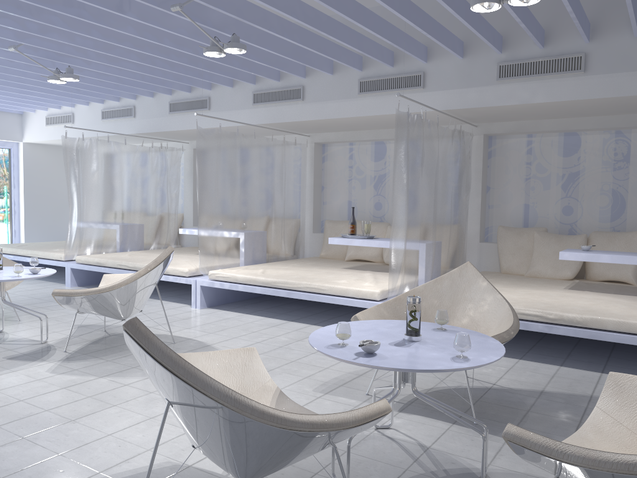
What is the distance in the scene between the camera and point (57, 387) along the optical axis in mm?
3251

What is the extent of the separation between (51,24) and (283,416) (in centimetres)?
401

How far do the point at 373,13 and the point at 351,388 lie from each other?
2849 mm

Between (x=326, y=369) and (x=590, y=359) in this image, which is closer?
(x=326, y=369)

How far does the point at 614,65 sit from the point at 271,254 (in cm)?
405

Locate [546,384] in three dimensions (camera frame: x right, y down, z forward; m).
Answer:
(1.44, 0.92, 3.48)

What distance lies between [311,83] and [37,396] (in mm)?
4144

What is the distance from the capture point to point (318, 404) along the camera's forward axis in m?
3.06

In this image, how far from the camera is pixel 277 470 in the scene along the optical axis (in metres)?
1.77

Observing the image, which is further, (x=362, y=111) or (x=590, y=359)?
(x=362, y=111)

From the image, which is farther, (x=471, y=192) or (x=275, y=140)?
(x=275, y=140)

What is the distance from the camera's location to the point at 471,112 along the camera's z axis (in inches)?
210

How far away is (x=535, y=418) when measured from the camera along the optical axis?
291 centimetres

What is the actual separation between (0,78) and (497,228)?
19.4 feet

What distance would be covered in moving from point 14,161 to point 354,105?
21.0 ft

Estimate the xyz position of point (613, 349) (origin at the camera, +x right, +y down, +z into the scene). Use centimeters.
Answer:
(233, 87, 436)

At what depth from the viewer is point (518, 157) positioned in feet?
19.7

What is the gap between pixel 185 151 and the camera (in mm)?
8465

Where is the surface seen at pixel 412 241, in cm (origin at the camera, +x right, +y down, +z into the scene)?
(80, 2, 471)

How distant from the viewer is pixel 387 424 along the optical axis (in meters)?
2.80

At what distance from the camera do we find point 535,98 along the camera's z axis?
474 centimetres

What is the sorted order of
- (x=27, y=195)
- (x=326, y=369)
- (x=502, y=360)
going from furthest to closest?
(x=27, y=195), (x=502, y=360), (x=326, y=369)

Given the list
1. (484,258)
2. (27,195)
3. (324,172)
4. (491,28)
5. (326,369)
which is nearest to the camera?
(326,369)
